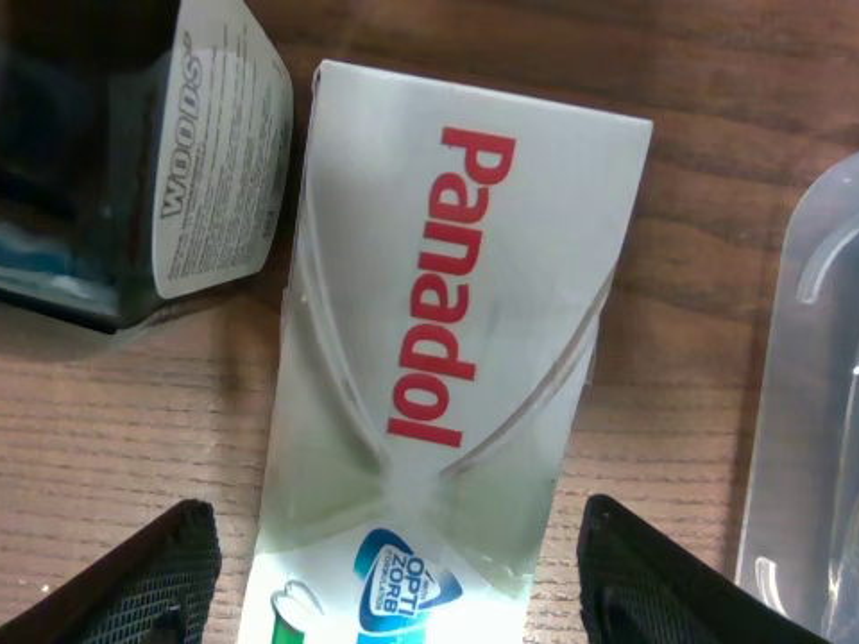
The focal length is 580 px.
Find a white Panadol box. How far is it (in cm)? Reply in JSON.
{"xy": [473, 181], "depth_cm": 8.5}
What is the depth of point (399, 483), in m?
0.09
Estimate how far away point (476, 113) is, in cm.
8.4
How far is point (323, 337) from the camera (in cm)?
9.0
